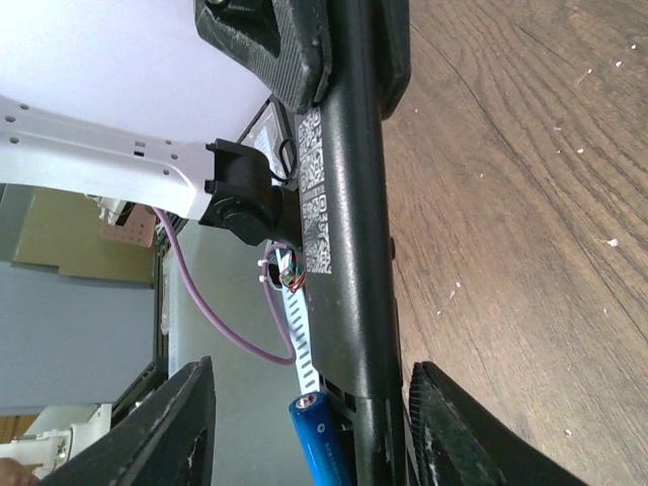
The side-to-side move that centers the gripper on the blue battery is 0.004 m left.
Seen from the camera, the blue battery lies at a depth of 0.098 m.
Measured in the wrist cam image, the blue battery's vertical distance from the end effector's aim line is 0.009 m down.
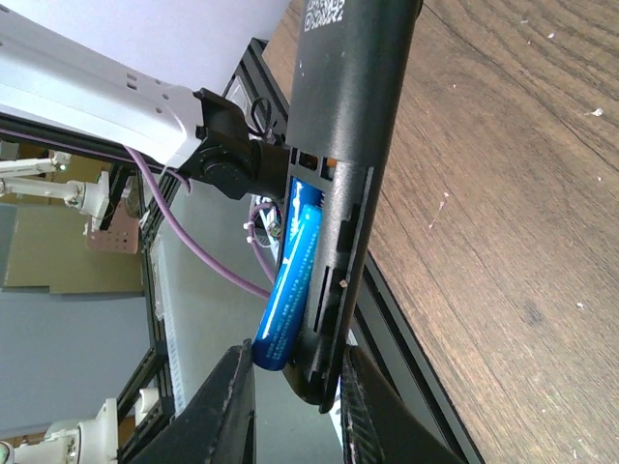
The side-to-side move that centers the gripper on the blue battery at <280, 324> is 0.008 m left.
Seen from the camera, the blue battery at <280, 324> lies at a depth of 0.093 m.
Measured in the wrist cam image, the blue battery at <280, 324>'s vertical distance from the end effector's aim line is 0.012 m up.
